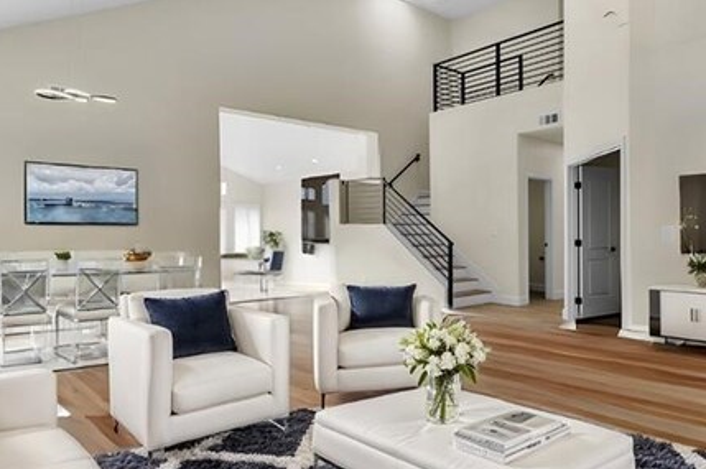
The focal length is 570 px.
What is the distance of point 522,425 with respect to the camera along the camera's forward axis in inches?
82.6

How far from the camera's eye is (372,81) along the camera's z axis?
34.8 ft

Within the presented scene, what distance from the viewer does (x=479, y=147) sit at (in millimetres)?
9205

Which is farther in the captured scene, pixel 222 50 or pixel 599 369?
pixel 222 50

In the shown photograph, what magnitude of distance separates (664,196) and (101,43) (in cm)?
698

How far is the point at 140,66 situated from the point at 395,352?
240 inches

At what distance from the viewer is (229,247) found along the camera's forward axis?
15.1 metres

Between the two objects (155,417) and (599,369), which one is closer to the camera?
(155,417)

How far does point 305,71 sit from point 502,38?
3910 millimetres

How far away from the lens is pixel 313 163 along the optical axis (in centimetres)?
1275

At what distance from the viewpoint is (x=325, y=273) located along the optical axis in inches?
460

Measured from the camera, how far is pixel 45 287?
15.9ft

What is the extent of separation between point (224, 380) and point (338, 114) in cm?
766

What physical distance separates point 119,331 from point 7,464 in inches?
50.1

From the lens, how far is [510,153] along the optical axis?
8.69m

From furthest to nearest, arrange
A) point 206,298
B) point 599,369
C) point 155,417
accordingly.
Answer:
point 599,369
point 206,298
point 155,417

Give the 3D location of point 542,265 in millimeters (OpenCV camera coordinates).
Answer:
(3288, 545, 10055)

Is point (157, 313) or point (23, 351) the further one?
point (23, 351)

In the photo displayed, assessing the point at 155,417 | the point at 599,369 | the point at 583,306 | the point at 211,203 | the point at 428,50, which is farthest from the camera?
the point at 428,50

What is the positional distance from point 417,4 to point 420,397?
10.1 metres

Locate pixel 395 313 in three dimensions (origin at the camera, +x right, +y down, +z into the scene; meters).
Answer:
(0.30, 0.55, 4.00)

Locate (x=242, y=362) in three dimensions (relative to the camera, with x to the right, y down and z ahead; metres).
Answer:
(-0.61, 0.71, 3.15)

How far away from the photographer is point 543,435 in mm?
2067
